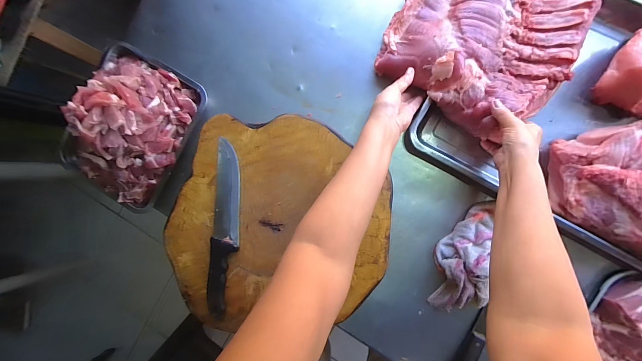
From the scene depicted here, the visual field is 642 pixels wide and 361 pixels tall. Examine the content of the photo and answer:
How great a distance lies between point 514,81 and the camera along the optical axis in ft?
1.575

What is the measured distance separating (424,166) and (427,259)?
0.190 m

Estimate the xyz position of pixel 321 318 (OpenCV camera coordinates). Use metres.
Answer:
(0.000, 0.139, 0.275)

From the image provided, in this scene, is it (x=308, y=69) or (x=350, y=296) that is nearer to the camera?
(x=350, y=296)

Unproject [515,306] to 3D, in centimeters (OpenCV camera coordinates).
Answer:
(22.3, 14.5, 31.4)

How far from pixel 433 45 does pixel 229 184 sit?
17.20 inches

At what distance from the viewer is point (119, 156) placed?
0.538 m

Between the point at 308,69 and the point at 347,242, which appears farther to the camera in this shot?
the point at 308,69

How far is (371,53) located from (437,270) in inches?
18.18

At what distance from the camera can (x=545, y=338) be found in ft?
0.898

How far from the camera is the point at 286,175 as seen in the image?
493mm

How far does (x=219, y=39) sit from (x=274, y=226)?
416 millimetres

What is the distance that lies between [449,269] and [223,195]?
447mm

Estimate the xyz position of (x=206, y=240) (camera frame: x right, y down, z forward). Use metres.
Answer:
(-0.214, 0.112, 0.513)

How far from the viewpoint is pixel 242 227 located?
50.2 cm

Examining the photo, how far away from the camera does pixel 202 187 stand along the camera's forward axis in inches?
20.07

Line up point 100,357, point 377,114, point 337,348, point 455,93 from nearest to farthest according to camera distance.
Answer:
point 377,114, point 455,93, point 337,348, point 100,357

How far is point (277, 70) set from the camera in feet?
1.911

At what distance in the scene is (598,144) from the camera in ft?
1.521

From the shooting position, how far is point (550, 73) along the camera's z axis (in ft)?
1.541

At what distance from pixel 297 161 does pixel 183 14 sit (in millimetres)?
432

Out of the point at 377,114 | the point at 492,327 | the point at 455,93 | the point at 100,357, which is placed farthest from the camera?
the point at 100,357
